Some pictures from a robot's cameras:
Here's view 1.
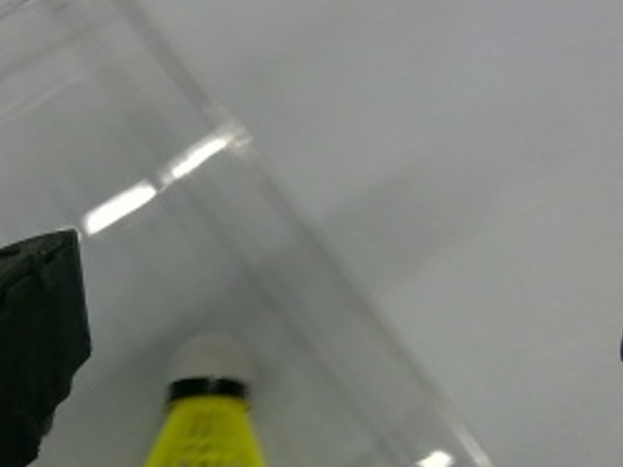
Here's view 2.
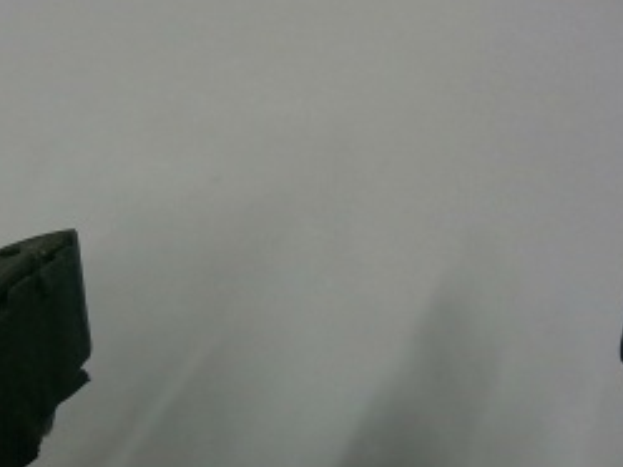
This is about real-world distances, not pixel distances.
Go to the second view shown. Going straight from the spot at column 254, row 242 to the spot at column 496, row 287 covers 7 cm.
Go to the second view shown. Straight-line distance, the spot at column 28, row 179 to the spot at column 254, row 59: 8 cm.
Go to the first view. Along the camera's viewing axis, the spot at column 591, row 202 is 23 cm out.
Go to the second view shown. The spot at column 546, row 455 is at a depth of 14 cm.
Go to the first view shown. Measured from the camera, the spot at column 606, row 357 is 21 cm away.
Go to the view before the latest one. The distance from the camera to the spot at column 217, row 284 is 20 cm.
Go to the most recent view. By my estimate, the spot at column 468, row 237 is 17 cm from the camera.
